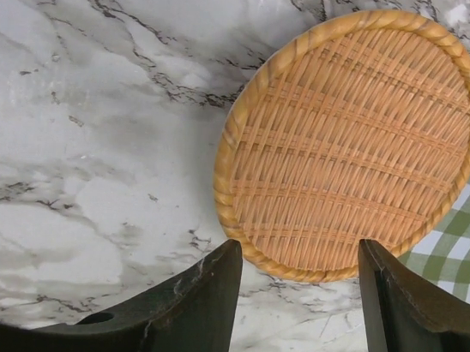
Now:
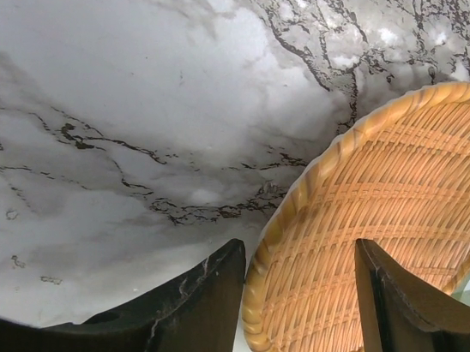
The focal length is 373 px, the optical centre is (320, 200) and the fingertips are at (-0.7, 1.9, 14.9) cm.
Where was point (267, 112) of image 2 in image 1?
[248, 19]
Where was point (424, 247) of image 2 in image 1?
[395, 186]
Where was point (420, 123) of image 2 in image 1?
[376, 46]
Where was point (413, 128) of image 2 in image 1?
[370, 49]
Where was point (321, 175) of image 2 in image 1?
[279, 67]
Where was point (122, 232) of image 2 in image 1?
[130, 94]
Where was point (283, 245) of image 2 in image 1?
[250, 128]
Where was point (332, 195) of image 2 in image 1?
[296, 96]
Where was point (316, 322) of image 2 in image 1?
[286, 227]
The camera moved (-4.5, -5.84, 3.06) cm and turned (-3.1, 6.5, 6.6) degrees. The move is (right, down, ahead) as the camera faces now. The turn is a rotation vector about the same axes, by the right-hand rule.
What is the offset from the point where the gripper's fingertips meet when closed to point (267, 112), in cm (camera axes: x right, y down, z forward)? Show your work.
Same point in image 1: (248, 19)
Lens distortion: small
With the camera's turn undone = (248, 19) rotated by (3.1, -6.5, -6.6) degrees = (177, 0)
Parallax in y = 0 − 112 = -112 px
Pixels from centre = 0 − 200 = -200 px
Depth = (focal length × move down − pixels from centre × move ahead) / parallax = (373 × (-5.84) − (-200) × 3.06) / (-112) = (-2178.32 − (-612)) / (-112) = -1566.32 / (-112) = 14.0 cm
Right of the camera = (x − centre x) × depth / focal length = (267 − 320) × 14.0 / 373 = -2.0 cm
Down from the camera = (y − centre y) × depth / focal length = (112 − 200) × 14.0 / 373 = -3.3 cm
Offset = (right, down, depth) − fingertips = (-2.0, -3.3, 14.0) − (-0.7, 1.9, 14.9) = (-1.3, -5.2, -0.9) cm
Between the fingers? no
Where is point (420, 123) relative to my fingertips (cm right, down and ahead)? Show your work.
Same point in image 1: (376, 46)
Lens distortion: small
With the camera's turn undone = (376, 46) rotated by (3.1, -6.5, -6.6) degrees = (315, 20)
Parallax in x = 315 − 420 = -105 px
Pixels from centre = 315 − 320 = -5 px
Depth = (focal length × move right − pixels from centre × move ahead) / parallax = (373 × (-4.5) − (-5) × 3.06) / (-105) = (-1678.5 − (-15.3)) / (-105) = -1663.2 / (-105) = 15.8 cm
Right of the camera = (x − centre x) × depth / focal length = (420 − 320) × 15.8 / 373 = 4.2 cm
Down from the camera = (y − centre y) × depth / focal length = (123 − 200) × 15.8 / 373 = -3.3 cm
Offset = (right, down, depth) − fingertips = (4.2, -3.3, 15.8) − (-0.7, 1.9, 14.9) = (4.9, -5.2, 0.9) cm
Between the fingers? no
